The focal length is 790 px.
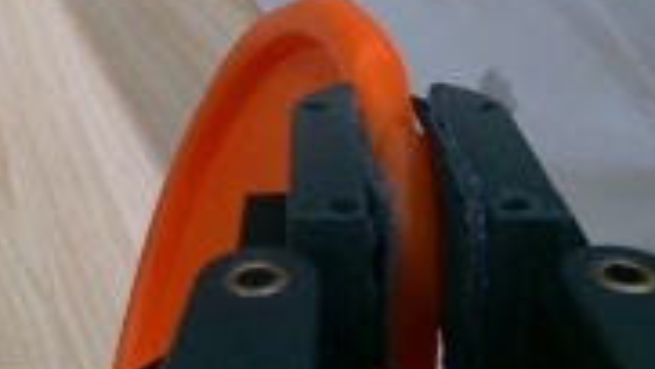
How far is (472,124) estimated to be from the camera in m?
0.10

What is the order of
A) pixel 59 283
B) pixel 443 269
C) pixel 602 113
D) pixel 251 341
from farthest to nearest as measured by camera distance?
pixel 59 283, pixel 602 113, pixel 443 269, pixel 251 341

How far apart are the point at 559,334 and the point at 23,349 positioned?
0.910 ft

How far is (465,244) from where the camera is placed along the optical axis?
0.271 ft

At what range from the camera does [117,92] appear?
1.186ft

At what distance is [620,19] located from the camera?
0.702 feet

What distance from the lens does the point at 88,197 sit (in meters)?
0.34

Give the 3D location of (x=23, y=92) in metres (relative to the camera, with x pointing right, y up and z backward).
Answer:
(-0.136, 0.042, -0.350)

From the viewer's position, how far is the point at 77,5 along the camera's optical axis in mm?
374

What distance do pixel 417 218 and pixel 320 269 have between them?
0.060 feet

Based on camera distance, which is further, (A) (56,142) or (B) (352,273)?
(A) (56,142)

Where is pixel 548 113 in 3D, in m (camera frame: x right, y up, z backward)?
(0.072, 0.023, -0.254)

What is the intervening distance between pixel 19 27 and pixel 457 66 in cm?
20.9

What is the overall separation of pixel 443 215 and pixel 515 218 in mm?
14

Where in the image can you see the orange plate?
(262,150)

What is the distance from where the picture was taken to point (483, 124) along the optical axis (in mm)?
100

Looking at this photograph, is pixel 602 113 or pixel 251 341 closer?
pixel 251 341

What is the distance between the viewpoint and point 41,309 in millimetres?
317
